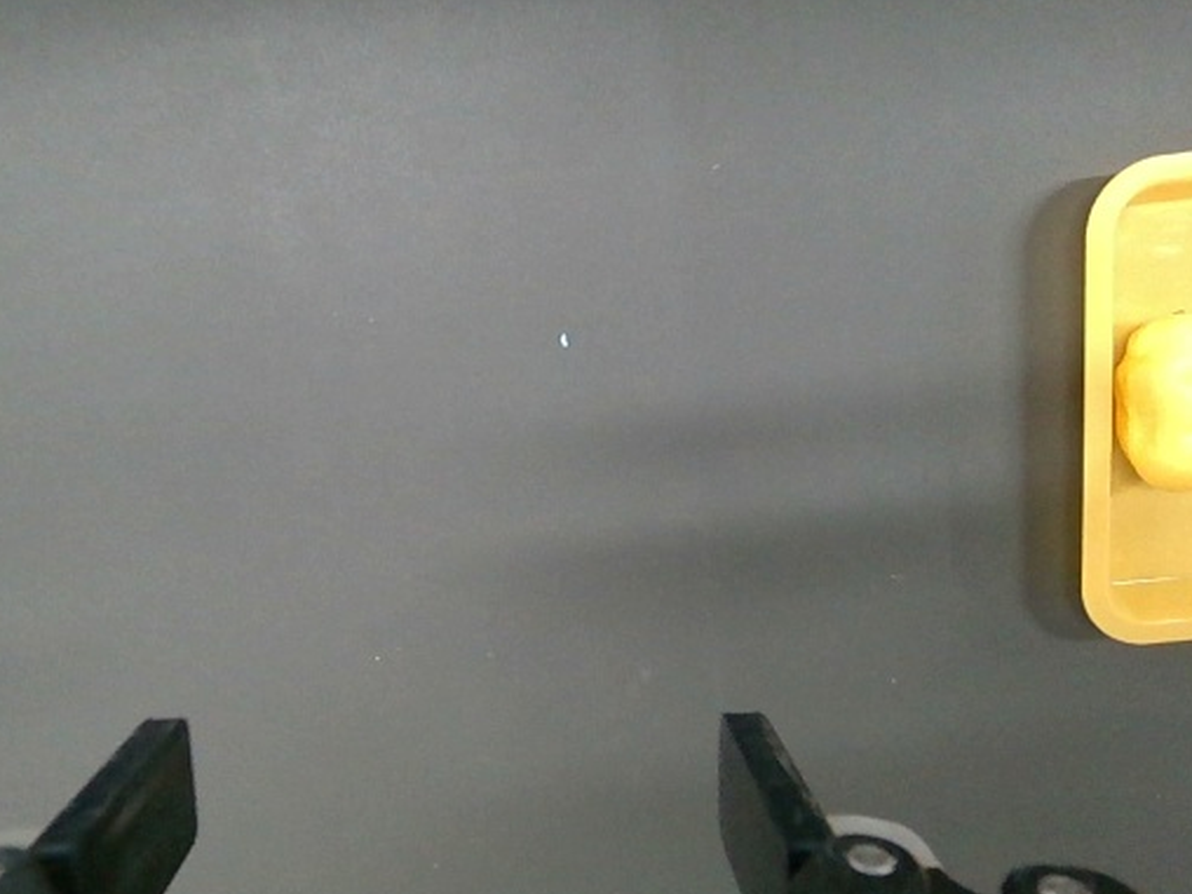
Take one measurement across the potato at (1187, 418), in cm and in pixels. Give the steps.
Physical size ≈ 9.0 cm
Opposite edges: (1187, 313), (1187, 489)
Size in the image = 489 − 313 = 176 px
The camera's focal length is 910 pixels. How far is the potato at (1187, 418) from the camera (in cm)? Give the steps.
Depth = focal length × physical size ÷ size in the image = 910 × 9.0 ÷ 176 = 46.5 cm
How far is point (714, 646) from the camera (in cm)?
54.2
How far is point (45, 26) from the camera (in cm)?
48.0
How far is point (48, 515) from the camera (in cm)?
53.5
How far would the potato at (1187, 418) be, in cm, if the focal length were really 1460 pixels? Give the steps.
Depth = focal length × physical size ÷ size in the image = 1460 × 9.0 ÷ 176 = 74.7 cm
